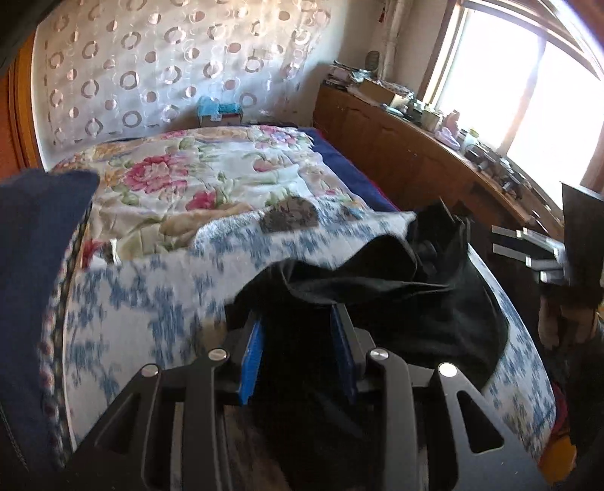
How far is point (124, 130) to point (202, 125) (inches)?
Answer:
25.4 in.
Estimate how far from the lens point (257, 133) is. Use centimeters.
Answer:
105.2 cm.
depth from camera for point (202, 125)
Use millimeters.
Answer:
1336 mm.
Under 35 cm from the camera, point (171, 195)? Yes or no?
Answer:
No.
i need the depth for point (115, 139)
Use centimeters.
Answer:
116.3 cm.
